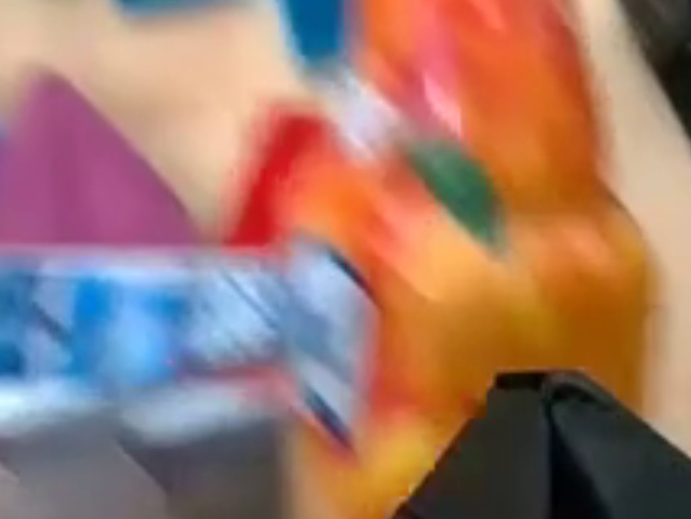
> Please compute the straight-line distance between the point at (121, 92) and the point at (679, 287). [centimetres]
25.4
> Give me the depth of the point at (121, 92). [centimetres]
47.4
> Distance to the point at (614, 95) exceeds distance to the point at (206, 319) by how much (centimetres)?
8.9
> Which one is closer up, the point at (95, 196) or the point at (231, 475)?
point at (231, 475)
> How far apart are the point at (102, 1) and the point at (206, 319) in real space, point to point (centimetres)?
21.2
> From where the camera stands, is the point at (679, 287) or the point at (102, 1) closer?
point at (679, 287)
